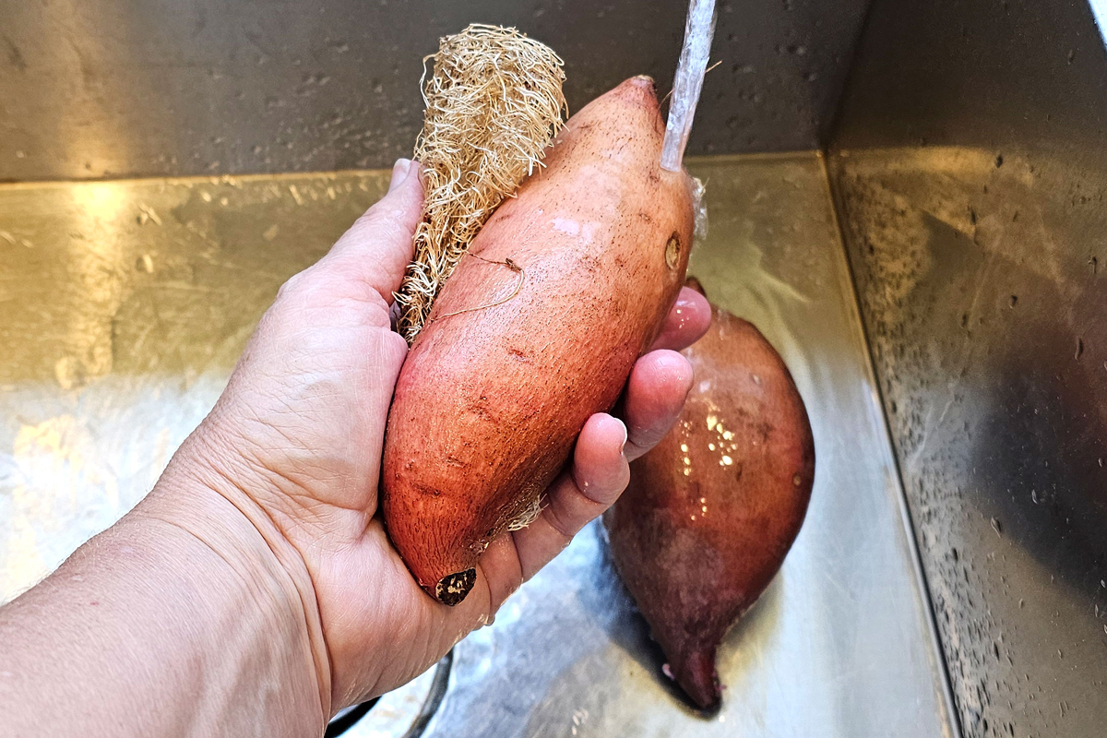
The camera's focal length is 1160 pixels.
1 inch of clearance, enough for the sweet potato at (532, 338)?
no
what's the real distance the sweet potato at (532, 338) to the dark red sweet potato at (714, 503)
I need it in inches. A rough figure will do. Leave out the unit.
5
What's the end-to-end length of the sweet potato at (532, 338) (inches)? A rough figure will do. Leave out the unit.
6
Need depth of the dark red sweet potato at (714, 503) from the camera. I need it in inches. A rough figure will do. Leave out the unit.
17
depth from camera for the sweet potato at (532, 338)
I need it in inches. A rough figure will do. Leave out the unit.
13
